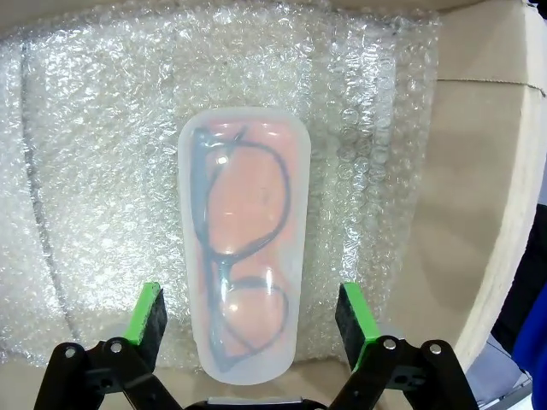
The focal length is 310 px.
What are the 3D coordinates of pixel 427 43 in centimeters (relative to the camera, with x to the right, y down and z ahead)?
(7.3, -8.0, 11.9)

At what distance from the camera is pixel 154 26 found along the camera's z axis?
126 mm

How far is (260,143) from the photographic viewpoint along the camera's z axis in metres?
0.138

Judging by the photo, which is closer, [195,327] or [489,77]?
[489,77]

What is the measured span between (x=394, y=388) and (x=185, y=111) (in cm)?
15.3

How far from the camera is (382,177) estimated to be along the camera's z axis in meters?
0.153

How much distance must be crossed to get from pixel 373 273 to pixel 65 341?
0.738ft

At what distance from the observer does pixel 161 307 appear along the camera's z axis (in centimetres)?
13.1

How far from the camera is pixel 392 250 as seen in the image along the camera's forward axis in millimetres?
162

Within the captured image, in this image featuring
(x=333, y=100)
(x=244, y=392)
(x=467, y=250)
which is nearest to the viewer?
(x=467, y=250)

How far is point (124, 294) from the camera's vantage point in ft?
0.576

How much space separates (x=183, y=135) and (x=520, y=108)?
0.457 feet

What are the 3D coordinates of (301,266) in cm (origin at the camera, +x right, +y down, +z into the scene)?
(1.4, 3.0, 16.3)

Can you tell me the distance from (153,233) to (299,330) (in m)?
0.115

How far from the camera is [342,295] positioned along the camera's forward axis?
0.448 feet

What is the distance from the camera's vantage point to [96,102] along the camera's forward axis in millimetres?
135

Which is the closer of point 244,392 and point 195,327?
point 195,327

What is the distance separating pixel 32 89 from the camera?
124 millimetres

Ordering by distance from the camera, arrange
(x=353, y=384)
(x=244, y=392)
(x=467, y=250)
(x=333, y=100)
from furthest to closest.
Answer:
(x=244, y=392)
(x=333, y=100)
(x=467, y=250)
(x=353, y=384)

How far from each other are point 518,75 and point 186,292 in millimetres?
200

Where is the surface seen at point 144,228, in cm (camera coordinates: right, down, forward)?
(-7.2, 1.0, 16.2)

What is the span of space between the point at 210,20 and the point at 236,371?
7.81 inches

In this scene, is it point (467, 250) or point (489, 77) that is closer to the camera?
point (489, 77)
